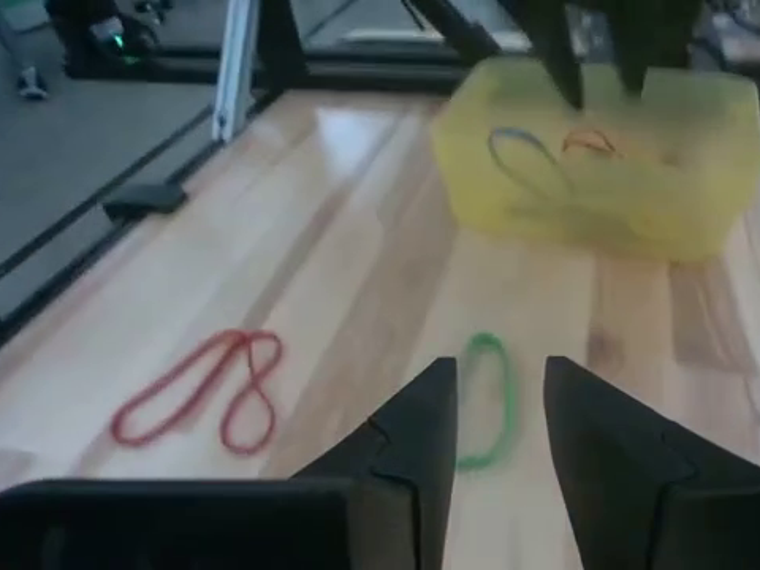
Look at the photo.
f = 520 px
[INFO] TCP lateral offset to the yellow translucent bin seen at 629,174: 3.4 inches to the right.
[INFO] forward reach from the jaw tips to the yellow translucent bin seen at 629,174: 7.5 inches.
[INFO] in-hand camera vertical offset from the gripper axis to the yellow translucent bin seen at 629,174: 0.6 inches up.
